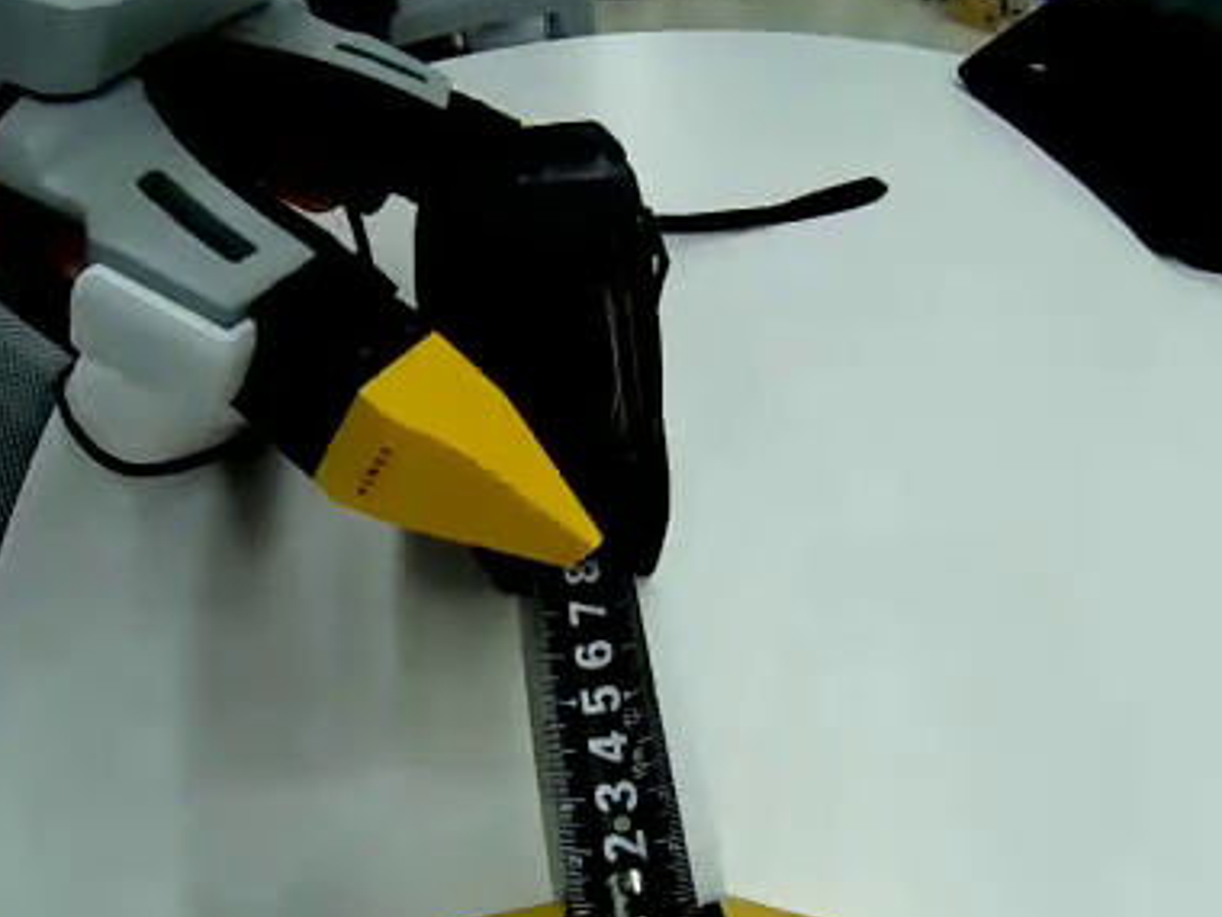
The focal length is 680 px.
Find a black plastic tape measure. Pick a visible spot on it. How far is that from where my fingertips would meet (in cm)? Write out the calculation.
Where the fingertips would meet: pixel (665, 872), depth ≈ 12.5 cm
Black plastic tape measure: pixel (606, 764), depth ≈ 12.9 cm
Forward = object depth - fingertip depth = 12.9 - 12.5 = 0.4 cm
Right of the fingertips ≈ -1.2 cm
Down from the fingertips ≈ -2.2 cm
Total distance = sqrt(forward^2 + right^2 + down^2) = sqrt(0.4^2 + (-1.2)^2 + (-2.2)^2) = 2.5 cm
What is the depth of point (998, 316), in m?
0.210
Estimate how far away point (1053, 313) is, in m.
0.214
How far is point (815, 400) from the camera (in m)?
0.192
